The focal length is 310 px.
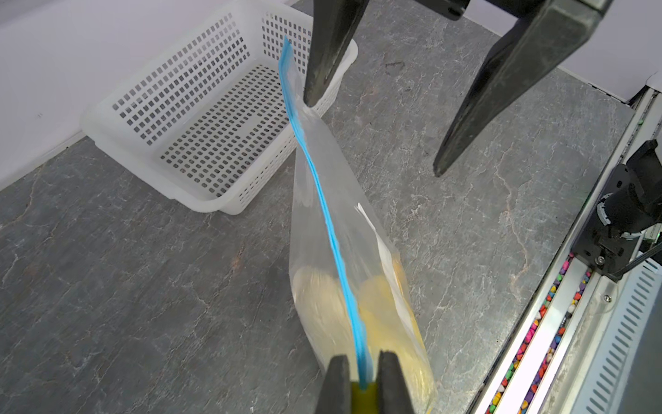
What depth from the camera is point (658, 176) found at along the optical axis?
34.0 cm

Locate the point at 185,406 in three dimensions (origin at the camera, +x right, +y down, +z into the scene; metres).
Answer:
(-0.170, 0.220, 0.393)

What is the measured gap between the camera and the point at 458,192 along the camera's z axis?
0.49 meters

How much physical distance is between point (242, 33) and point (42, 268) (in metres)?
0.47

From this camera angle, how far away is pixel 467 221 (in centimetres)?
46.7

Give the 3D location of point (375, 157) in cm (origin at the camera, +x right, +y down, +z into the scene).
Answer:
(7.8, -8.0, 52.7)

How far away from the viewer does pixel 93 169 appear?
0.55 m

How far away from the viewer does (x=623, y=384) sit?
366 mm

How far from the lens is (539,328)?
0.40 meters

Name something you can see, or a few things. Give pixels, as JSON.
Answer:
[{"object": "zipper", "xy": [325, 207]}]

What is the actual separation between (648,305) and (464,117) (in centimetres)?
49.4

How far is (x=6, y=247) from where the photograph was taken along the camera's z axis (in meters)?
0.50

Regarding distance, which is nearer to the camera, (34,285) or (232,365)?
(232,365)

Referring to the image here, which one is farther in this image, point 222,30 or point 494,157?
point 222,30

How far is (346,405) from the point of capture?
0.248 feet

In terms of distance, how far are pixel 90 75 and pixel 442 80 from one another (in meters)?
0.63

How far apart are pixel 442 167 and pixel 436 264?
0.32 m

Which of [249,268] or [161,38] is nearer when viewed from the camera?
[249,268]
